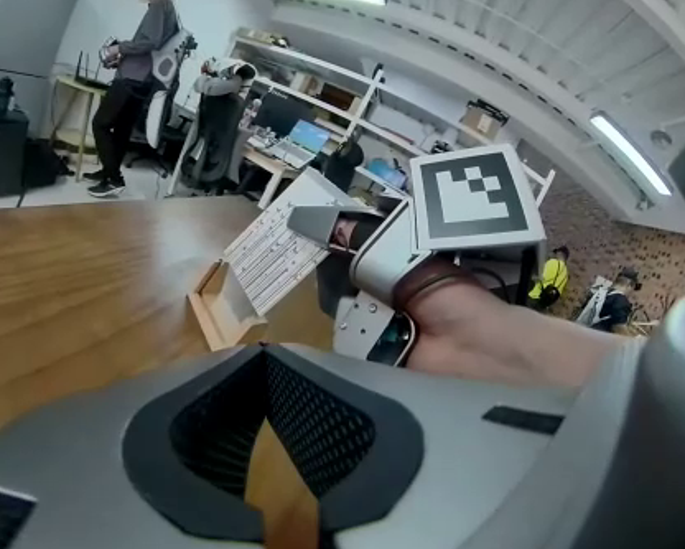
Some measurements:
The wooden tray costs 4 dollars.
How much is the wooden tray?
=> The wooden tray costs 4 dollars.
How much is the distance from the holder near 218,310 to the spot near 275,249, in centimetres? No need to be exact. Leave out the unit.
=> 10
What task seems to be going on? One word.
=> Manipulation
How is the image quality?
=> Slightly blurry, with wide-angle distortion
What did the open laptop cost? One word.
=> Unknown
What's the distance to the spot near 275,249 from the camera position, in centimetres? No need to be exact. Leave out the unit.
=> 24
